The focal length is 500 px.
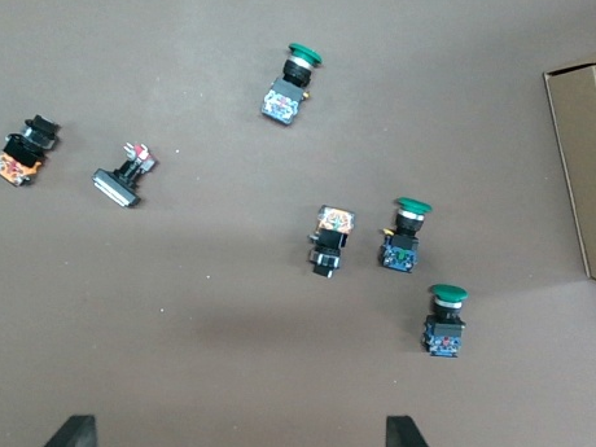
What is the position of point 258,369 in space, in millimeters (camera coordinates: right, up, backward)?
(-47, -175, -589)

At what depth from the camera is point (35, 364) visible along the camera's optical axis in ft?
1.87

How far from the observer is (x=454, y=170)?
1.884 ft

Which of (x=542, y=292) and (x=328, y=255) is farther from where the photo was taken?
(x=542, y=292)

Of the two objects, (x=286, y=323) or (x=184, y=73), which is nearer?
(x=184, y=73)

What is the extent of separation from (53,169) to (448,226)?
17.67 inches

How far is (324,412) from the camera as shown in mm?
601

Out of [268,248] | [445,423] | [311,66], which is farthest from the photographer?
[445,423]

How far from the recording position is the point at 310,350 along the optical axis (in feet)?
1.94

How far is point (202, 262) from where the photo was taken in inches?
22.36

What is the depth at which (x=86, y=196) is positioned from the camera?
1.802 ft

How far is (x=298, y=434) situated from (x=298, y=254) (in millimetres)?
225

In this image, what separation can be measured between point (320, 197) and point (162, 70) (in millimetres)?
220

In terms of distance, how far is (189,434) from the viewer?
0.59m

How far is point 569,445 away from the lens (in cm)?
62.7

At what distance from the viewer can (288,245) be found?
0.57 meters

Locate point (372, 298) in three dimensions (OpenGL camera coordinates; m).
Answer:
(0.086, -0.088, -0.587)

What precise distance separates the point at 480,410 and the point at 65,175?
1.842 ft

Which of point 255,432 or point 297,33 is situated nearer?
point 297,33

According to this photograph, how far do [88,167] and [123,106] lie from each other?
0.255 feet

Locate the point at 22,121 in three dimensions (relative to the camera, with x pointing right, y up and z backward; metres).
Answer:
(-0.301, 0.112, -0.534)

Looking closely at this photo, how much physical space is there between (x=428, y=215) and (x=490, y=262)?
0.09 m

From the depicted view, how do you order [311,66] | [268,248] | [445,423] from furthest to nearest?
[445,423] > [268,248] > [311,66]
